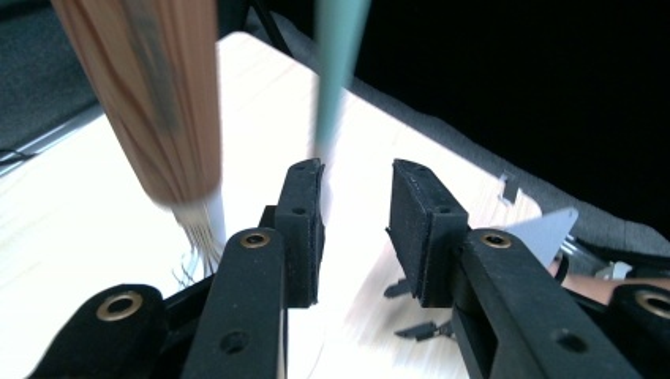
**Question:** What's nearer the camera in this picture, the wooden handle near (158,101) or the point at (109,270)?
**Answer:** The wooden handle near (158,101) is in front.

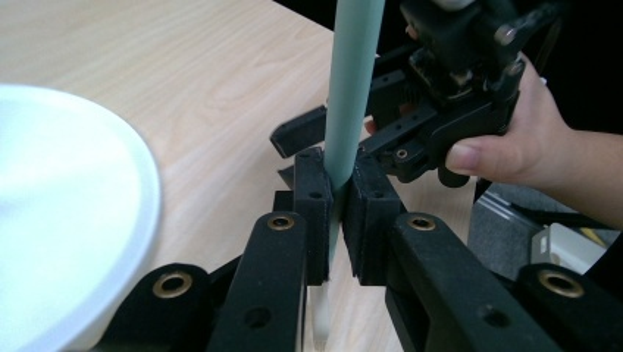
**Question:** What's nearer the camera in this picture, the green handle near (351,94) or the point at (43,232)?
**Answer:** The green handle near (351,94) is in front.

